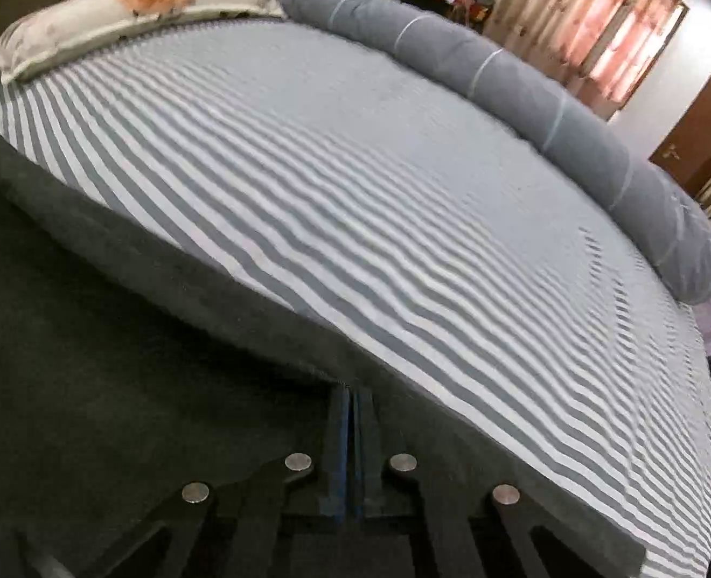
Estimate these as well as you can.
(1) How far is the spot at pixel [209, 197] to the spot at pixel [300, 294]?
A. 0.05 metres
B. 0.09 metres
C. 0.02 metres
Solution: B
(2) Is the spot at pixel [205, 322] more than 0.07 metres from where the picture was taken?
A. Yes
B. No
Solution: A
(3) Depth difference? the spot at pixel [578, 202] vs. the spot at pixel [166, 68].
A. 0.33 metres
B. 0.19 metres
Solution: B
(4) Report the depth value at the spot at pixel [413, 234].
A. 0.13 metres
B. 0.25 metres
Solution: B
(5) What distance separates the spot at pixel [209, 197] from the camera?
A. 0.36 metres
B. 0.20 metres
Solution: B
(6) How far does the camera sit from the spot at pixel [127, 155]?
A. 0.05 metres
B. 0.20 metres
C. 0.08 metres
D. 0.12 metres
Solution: B
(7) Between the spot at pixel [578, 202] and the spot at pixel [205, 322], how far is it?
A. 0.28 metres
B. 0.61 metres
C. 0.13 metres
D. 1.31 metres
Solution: B
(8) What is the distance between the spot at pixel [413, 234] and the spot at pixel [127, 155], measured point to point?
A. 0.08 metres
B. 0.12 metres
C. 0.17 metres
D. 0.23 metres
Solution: D
